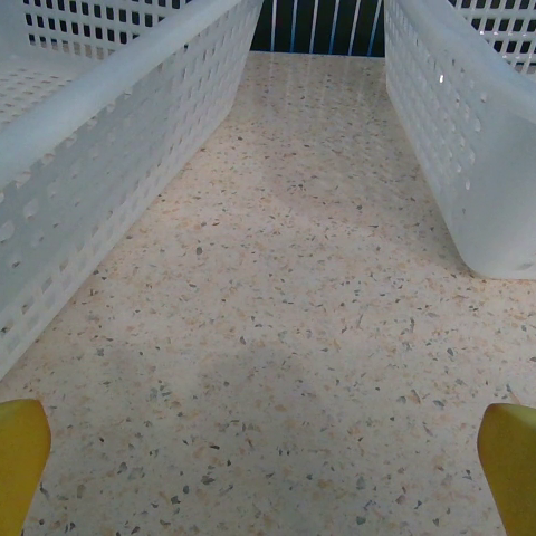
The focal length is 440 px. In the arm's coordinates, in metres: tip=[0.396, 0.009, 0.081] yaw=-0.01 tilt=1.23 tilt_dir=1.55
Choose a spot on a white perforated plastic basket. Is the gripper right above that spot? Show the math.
White perforated plastic basket: pixel (499, 84)
Going straight down, the gripper lands at: (251, 513)
Error right in the picture ≈ 0.067 m
Error up in the picture ≈ 0.088 m
Picture right, in the arm's axes = (cos(yaw), sin(yaw)) = (cos(-0.01), sin(-0.01)) = (1.000, -0.010)
Picture up, in the arm's axes = (-sin(yaw), cos(yaw)) = (0.010, 1.000)
Move = error right × picture right + error up × picture up = 0.067 × (1.000, -0.010) + 0.088 × (0.010, 1.000) = (0.068, 0.087) m
New position = tip + move = (0.396, 0.009) + (0.068, 0.087) = (0.464, 0.096) m
Length of the move = √(0.068² + 0.087²) = 0.110 m
Lined up (within 0.02 m)? 0.110 ≥ 0.02, so no
